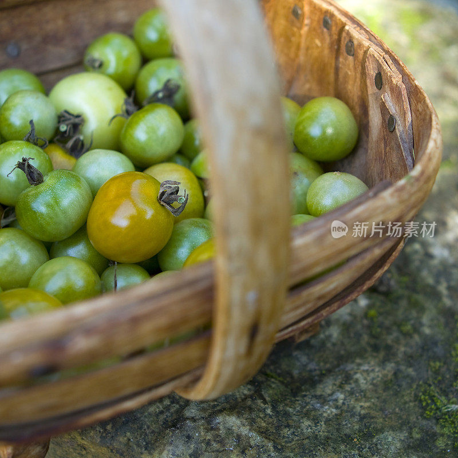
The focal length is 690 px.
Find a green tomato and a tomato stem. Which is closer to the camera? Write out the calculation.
Green tomato: pixel (92, 106), depth ≈ 32.3 cm
Tomato stem: pixel (172, 197), depth ≈ 26.8 cm
Compare the depths: 26.8 < 32.3
Answer: tomato stem
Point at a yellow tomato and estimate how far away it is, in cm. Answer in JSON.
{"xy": [129, 218], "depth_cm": 25.7}
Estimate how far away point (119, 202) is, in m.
0.259
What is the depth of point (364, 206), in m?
0.219
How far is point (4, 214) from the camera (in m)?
0.290
